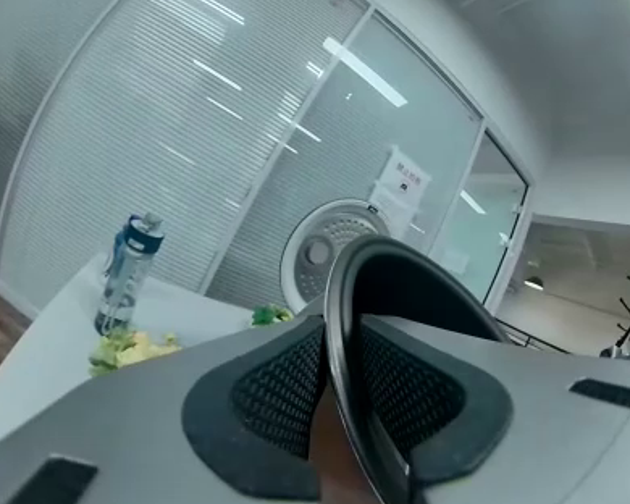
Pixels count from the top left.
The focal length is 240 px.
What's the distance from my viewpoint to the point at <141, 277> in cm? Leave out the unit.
43.4
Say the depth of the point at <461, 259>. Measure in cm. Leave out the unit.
170.7
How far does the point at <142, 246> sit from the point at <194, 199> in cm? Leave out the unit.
67.8
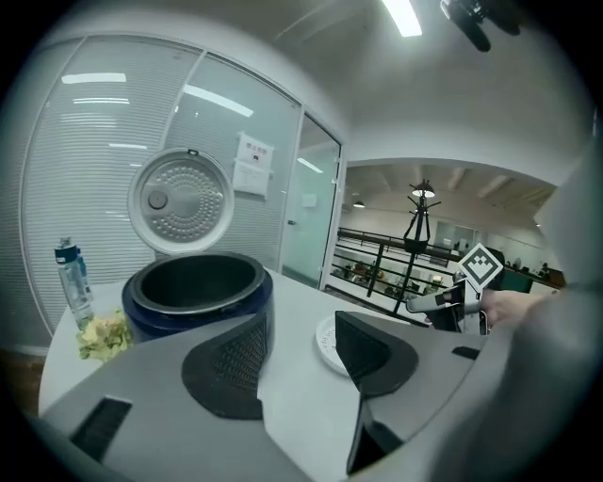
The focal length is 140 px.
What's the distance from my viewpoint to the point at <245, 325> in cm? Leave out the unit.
6.9
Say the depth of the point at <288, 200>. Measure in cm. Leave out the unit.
142.2
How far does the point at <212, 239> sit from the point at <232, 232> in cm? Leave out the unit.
78.9
